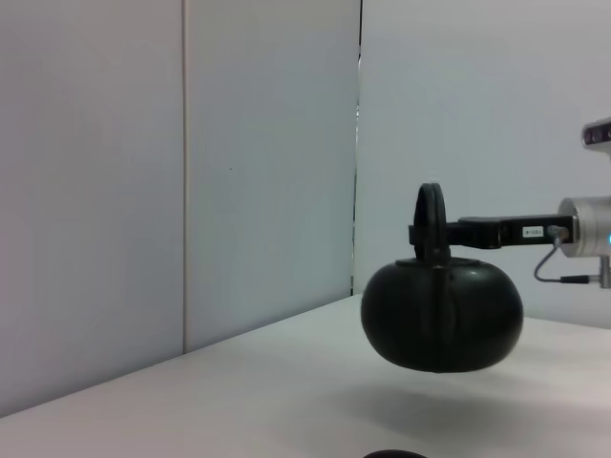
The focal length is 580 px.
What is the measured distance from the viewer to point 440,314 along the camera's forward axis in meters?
0.416

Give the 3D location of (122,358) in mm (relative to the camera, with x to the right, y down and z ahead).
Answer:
(-179, 129, 594)

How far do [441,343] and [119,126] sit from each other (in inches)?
14.28

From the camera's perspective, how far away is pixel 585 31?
2.590 ft

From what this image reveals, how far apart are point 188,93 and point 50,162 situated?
184 millimetres

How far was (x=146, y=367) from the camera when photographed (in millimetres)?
622

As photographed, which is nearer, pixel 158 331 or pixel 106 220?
pixel 106 220

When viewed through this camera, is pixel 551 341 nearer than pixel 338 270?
Yes

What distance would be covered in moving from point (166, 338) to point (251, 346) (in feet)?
0.340

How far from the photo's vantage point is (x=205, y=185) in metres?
0.674

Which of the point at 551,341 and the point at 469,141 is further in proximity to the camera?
the point at 469,141

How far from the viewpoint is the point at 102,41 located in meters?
0.543

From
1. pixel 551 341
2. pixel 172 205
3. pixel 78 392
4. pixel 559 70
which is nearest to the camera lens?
pixel 78 392

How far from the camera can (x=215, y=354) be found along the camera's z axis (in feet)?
2.169

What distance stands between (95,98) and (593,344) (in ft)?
2.064

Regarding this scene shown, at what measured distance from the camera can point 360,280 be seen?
0.997 m

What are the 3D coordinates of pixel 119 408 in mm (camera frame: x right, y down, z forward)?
(-156, 155, 512)

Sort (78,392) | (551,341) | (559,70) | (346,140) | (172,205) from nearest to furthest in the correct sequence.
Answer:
(78,392)
(172,205)
(551,341)
(559,70)
(346,140)

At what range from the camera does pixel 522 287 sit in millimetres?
866

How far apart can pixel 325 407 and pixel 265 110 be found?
400 mm

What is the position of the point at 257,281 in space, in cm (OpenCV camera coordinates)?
(-5.5, 6.7, 76.9)

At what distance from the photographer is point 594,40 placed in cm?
78.6

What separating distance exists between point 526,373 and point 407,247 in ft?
1.191
